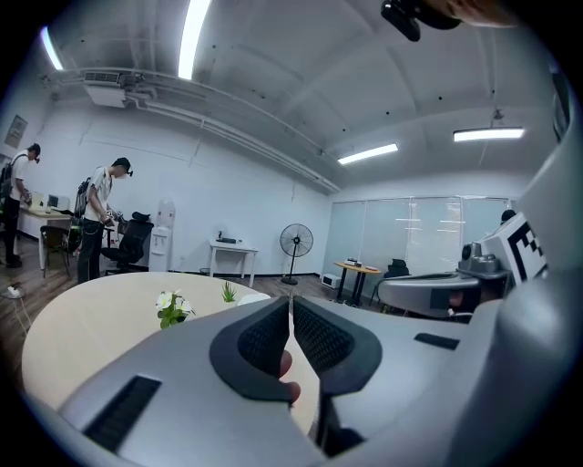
1. Distance from camera to the spot at column 397, row 257 minus distance to the spot at column 193, row 175: what is it? Use meters. Number only.
0.44
2. Distance from camera to the spot at column 351, row 254 minus distance to the spot at column 255, row 161: what is it? Use meters. Number only.
0.63
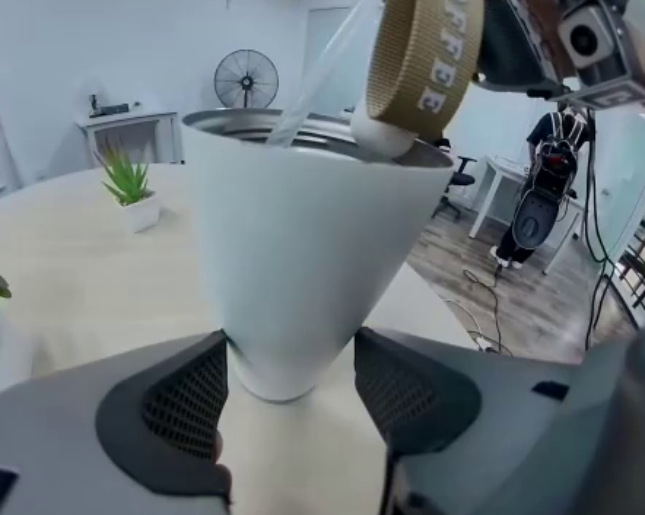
3. Distance from camera to the spot at column 110, row 272 minus distance to the spot at column 343, row 178: what is it? Use meters. Number only.
0.15
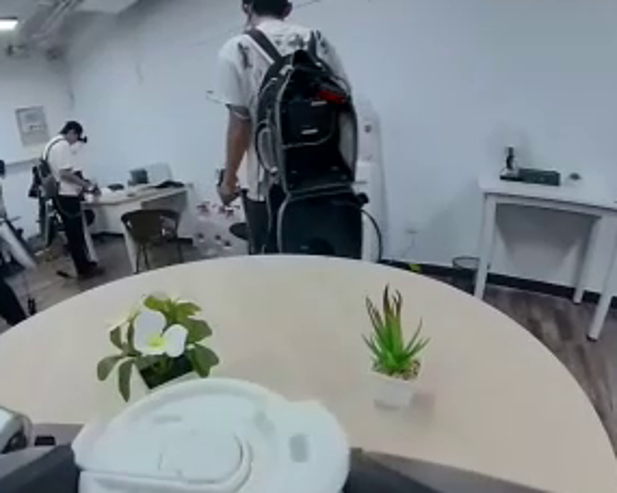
4. Distance from camera to the spot at column 53, row 98 minus distance to the spot at column 50, row 163: what is it? Use meters. Number only.
1.25
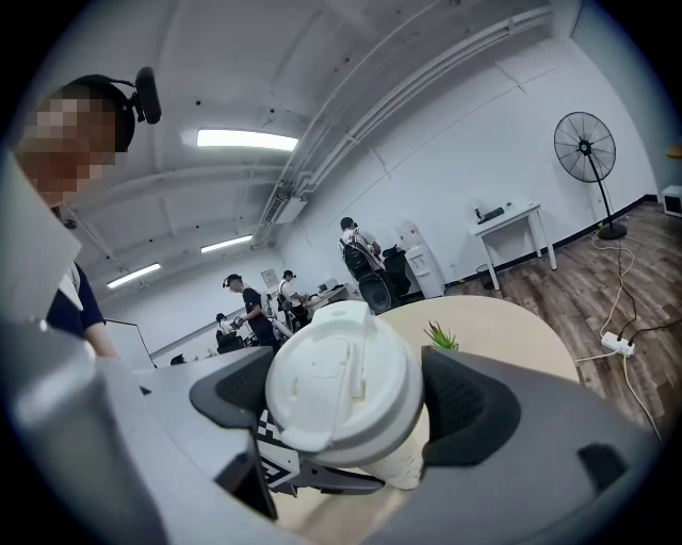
5. Distance from camera to the spot at column 421, row 215 minus distance to the spot at column 475, row 310: what is it? Use meters. Number only.
1.82
